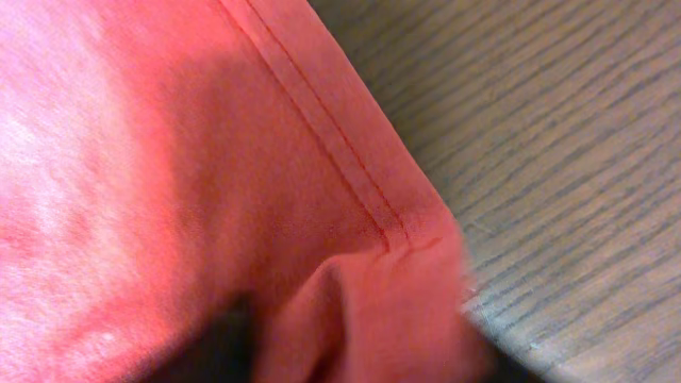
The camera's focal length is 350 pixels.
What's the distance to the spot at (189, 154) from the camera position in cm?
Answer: about 9.7 centimeters
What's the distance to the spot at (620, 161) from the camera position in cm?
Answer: about 9.4 centimeters
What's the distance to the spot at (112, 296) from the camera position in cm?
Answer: about 10.3 centimeters
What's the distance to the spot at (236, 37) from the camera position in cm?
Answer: about 9.2 centimeters
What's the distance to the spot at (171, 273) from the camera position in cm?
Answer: about 10.1 centimeters
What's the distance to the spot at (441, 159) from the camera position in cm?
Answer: about 9.5 centimeters
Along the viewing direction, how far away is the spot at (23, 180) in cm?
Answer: about 9.8 centimeters
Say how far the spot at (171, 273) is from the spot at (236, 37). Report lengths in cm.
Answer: about 7.0 centimeters
